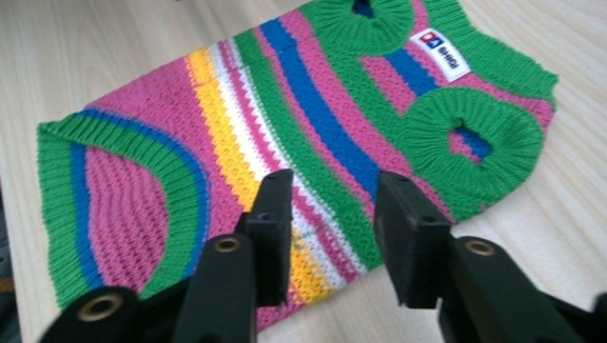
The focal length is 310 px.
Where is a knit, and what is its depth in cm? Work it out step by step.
Location: (317, 96)
Edges: (51, 275), (515, 51)
Apparent size = sqrt((515 - 51)^2 + (275 - 51)^2) = 515 px
Actual size ≈ 27.0 cm
Depth = focal length * actual size / apparent size = 310 * 27.0 / 515 = 16.3 cm
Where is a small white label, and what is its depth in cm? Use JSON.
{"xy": [431, 40], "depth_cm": 18.0}
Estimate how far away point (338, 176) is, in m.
0.157
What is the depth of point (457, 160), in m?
0.154
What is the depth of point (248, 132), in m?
0.172
